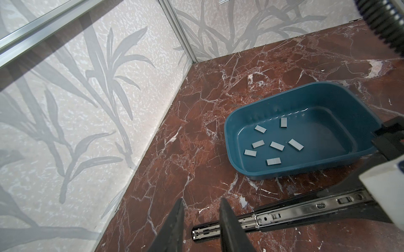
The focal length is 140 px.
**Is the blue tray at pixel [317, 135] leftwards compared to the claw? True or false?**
false

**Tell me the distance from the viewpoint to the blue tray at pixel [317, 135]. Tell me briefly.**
Roughly 11.9 in.

